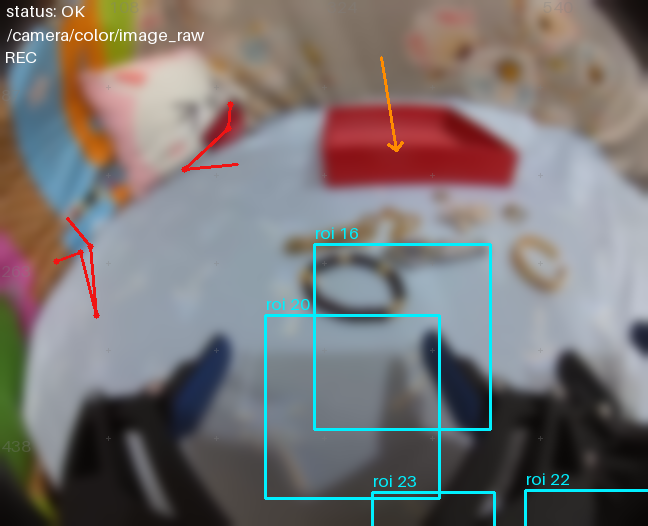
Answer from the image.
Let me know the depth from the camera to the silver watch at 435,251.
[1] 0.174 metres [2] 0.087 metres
1
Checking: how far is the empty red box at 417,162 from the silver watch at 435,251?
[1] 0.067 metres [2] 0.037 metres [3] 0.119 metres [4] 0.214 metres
3
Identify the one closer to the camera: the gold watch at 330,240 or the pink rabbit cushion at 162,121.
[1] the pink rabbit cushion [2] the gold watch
2
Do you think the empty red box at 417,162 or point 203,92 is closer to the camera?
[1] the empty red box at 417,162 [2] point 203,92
1
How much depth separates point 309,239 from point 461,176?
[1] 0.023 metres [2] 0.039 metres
2
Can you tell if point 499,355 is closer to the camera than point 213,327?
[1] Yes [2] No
1
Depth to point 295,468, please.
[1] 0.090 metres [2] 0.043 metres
1
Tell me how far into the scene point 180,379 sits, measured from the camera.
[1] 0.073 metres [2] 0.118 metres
1
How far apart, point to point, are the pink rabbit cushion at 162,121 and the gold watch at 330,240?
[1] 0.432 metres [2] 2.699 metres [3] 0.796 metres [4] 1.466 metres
1
